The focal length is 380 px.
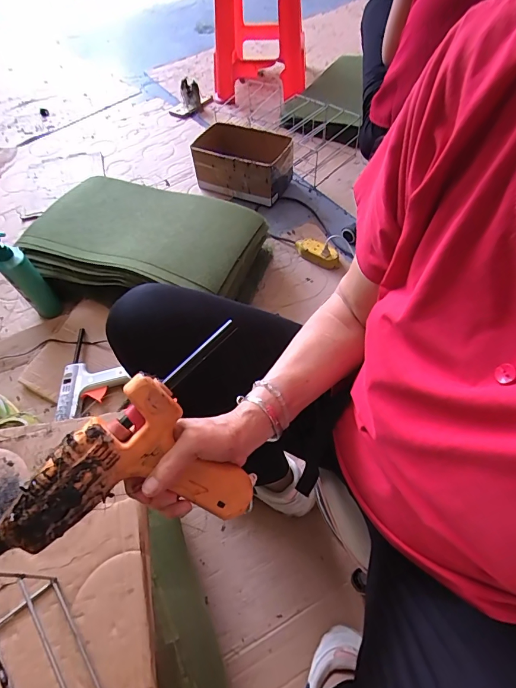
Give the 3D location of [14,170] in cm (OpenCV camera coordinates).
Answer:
(-86.9, -62.0, 135.6)

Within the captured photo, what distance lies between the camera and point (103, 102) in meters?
1.600

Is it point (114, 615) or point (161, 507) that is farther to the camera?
point (114, 615)

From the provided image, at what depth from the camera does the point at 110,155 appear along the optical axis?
4.615 ft

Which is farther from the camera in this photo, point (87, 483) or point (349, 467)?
point (349, 467)

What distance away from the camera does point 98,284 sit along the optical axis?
928 millimetres

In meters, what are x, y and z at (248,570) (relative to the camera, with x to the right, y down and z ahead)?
(-0.018, 0.408, 0.683)

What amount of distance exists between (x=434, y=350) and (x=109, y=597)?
393 millimetres

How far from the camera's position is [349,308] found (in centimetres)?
43.5

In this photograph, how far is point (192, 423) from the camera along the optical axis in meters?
0.349

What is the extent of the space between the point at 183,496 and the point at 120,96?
1.860 metres

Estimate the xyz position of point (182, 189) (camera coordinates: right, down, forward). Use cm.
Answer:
(-26.0, -53.2, 130.7)

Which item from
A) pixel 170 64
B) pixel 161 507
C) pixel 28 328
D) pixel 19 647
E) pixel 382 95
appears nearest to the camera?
pixel 161 507

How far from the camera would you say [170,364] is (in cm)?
53.0

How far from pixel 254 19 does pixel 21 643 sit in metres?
2.112

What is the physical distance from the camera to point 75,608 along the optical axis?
1.253 ft

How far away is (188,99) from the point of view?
155.2 centimetres

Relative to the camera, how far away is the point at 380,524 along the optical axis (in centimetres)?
39.2

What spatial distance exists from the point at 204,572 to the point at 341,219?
1002 mm

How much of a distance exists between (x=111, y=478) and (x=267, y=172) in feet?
3.405

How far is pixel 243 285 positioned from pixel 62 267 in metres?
0.453

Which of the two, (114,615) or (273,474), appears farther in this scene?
(273,474)

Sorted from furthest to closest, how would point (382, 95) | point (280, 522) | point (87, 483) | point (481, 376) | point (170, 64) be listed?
point (170, 64) → point (382, 95) → point (280, 522) → point (87, 483) → point (481, 376)
